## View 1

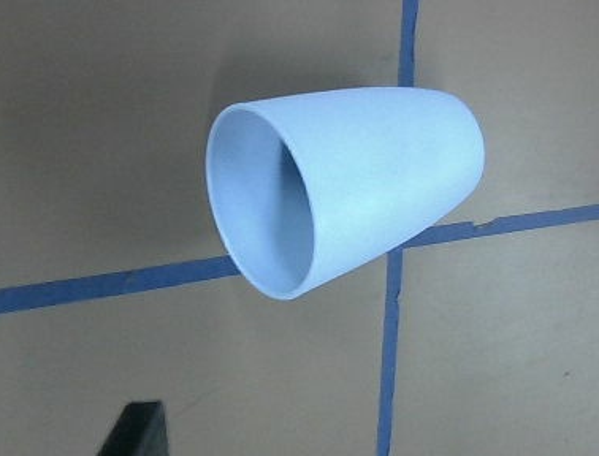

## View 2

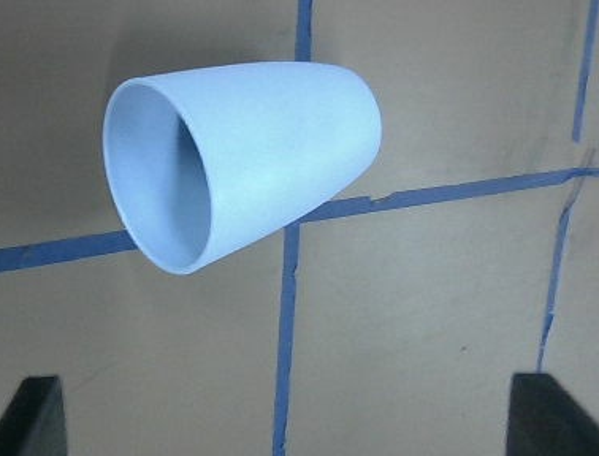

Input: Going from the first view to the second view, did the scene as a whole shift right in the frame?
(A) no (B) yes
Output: (A) no
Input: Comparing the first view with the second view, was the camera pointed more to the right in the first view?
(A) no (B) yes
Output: (A) no
